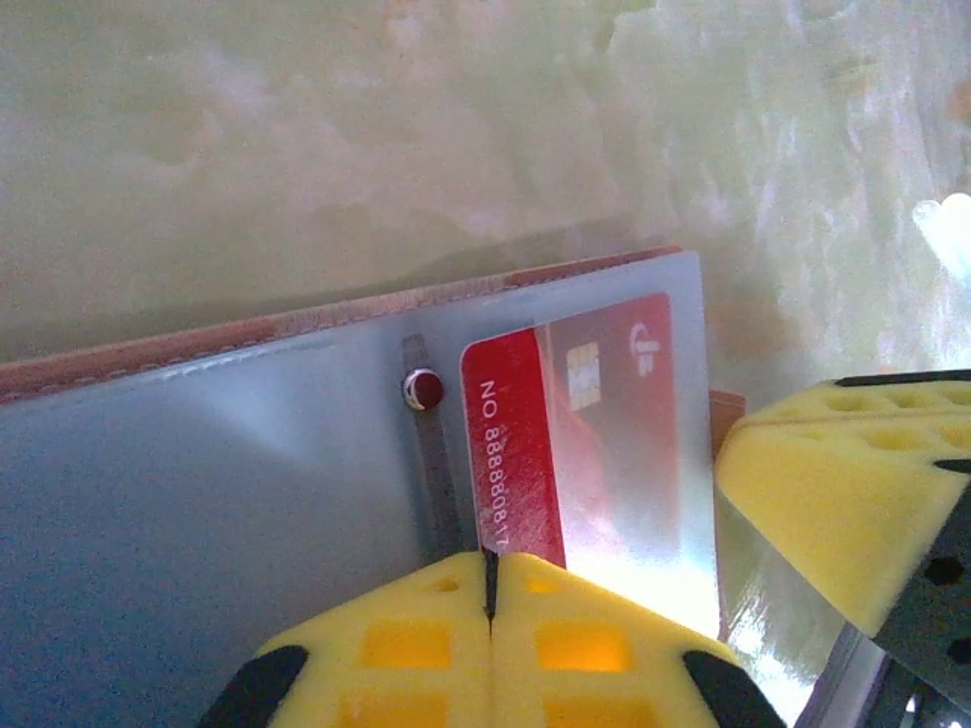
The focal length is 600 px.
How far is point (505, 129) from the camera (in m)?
0.111
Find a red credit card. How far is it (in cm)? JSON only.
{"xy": [568, 395], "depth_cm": 9.8}
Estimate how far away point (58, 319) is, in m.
0.066
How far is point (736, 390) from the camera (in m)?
0.168
